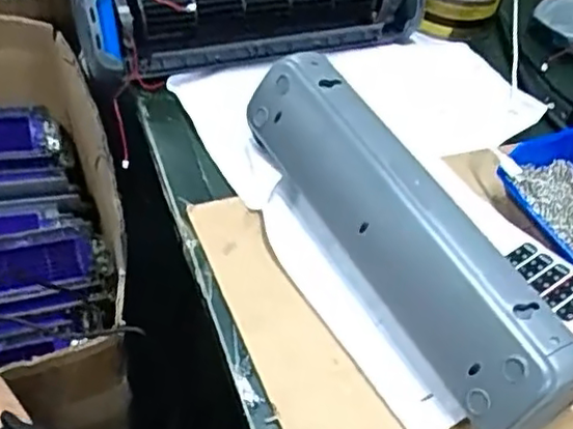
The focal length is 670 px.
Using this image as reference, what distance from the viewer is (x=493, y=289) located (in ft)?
1.23

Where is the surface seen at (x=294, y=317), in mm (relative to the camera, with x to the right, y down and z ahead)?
(5, 67, 433)

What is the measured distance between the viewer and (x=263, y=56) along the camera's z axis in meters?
0.59

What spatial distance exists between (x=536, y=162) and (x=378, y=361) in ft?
0.73

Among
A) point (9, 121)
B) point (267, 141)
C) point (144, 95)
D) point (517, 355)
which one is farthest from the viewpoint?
point (9, 121)

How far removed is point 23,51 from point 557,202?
73.3 cm

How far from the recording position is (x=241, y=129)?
23.25 inches

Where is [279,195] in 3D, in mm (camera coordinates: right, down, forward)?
(-4, -13, 492)

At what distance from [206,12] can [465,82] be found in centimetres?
23.3

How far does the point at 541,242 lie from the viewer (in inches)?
19.12

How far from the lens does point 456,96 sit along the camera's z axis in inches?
24.30

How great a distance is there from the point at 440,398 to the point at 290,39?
330 millimetres

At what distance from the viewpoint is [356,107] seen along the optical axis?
0.46 meters

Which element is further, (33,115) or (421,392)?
(33,115)

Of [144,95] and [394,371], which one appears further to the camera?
[144,95]

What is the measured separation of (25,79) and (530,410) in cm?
82.9

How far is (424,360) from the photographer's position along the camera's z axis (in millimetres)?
404

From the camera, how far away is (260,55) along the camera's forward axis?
0.59 m

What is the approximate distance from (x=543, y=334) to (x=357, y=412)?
11.6cm

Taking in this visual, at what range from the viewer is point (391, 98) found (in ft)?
2.13

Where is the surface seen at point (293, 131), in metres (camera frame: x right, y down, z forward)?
(0.005, -0.058, 0.481)

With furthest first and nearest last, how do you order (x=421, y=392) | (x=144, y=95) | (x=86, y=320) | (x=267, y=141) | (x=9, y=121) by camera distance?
(x=9, y=121) → (x=86, y=320) → (x=144, y=95) → (x=267, y=141) → (x=421, y=392)
